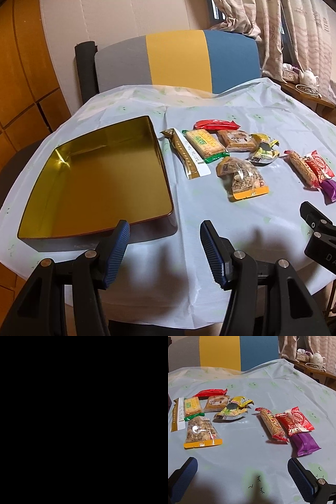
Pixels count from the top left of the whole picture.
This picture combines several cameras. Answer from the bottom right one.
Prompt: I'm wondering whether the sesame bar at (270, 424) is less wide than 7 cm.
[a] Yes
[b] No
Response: a

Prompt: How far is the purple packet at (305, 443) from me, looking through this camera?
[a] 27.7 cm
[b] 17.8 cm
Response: b

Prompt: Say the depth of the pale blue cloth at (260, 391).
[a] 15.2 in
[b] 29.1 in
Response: a

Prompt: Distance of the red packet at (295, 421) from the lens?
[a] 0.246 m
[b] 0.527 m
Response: a

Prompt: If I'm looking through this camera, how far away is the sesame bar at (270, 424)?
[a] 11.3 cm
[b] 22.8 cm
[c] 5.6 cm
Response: b

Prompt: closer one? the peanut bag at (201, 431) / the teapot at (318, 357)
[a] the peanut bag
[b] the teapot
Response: a

